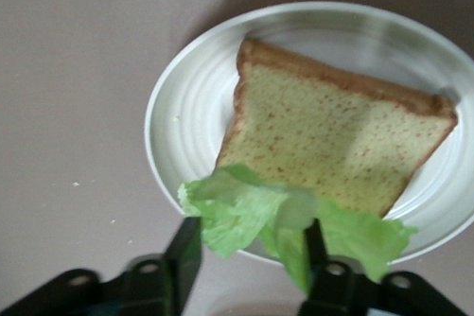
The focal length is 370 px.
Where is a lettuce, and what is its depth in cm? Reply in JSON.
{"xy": [242, 208], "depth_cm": 14.8}
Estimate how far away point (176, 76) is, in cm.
19.0
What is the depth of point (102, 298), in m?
0.109
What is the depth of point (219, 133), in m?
0.224
